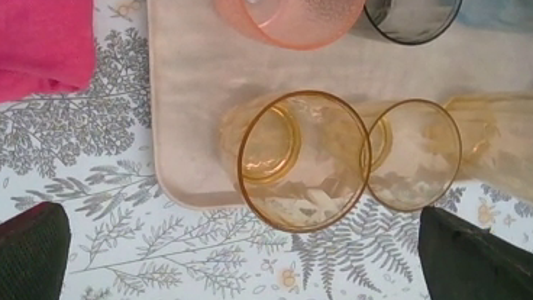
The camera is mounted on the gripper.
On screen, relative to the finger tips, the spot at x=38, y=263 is lower.
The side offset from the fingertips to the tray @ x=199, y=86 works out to 3 centimetres left.
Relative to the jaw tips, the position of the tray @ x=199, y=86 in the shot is higher.
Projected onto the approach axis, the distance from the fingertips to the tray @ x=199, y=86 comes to 20 centimetres.
